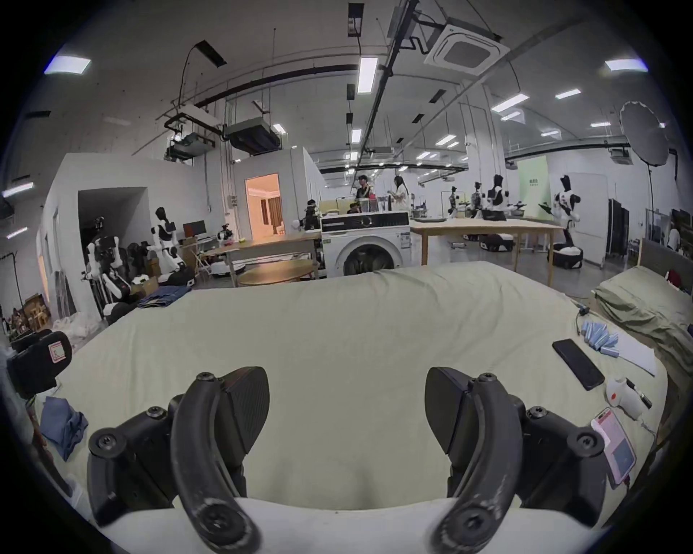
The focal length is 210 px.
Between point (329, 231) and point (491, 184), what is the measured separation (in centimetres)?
622.0

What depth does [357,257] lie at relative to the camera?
136.0 centimetres

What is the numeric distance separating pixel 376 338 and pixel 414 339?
8.6 centimetres

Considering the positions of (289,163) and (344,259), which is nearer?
(344,259)

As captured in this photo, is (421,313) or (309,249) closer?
(421,313)

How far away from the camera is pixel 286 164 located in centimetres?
546.6

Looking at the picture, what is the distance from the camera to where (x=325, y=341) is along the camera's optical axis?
1.554 ft

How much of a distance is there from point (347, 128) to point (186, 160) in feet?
20.751

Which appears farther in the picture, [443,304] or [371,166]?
[371,166]

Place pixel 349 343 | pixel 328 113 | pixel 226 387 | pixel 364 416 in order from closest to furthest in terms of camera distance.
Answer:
pixel 226 387 → pixel 364 416 → pixel 349 343 → pixel 328 113

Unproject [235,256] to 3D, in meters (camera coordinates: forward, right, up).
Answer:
(1.472, -0.874, 0.165)

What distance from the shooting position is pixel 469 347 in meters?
0.375

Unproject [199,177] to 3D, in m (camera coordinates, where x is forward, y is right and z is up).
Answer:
(4.622, -4.374, 2.953)

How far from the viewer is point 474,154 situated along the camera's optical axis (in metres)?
4.814

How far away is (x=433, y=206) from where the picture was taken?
698.8 cm

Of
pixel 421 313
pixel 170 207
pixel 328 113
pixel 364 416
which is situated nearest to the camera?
pixel 364 416

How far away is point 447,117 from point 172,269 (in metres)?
9.282

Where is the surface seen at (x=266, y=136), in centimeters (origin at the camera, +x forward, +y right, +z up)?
(430.2, -209.3, 370.0)

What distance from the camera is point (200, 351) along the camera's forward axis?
436 mm

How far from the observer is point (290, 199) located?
5.798 meters

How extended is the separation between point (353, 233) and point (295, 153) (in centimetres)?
565.4

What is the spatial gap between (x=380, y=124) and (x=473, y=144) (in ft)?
14.338

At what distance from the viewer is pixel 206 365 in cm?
38.4
